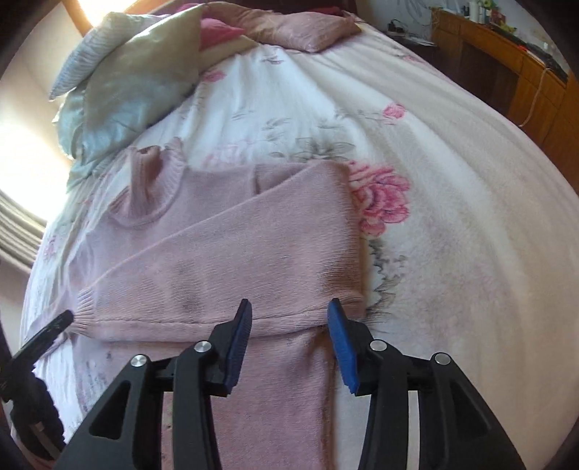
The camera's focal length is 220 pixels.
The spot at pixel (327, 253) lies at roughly 16.6cm from the camera.
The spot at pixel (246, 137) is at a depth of 30.6cm.
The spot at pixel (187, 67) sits 43.5cm from the camera.
